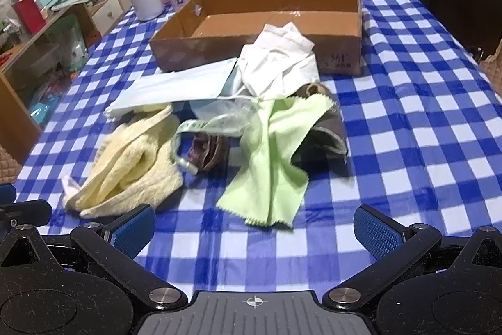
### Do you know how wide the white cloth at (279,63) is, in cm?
10.3 cm, roughly.

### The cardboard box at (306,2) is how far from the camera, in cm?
Around 56.6 cm.

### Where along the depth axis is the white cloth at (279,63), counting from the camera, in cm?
It's roughly 37.8 cm from the lens.

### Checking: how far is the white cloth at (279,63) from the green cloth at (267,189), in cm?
They're about 16.8 cm apart.

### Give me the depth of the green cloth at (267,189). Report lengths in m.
About 0.290 m from the camera.

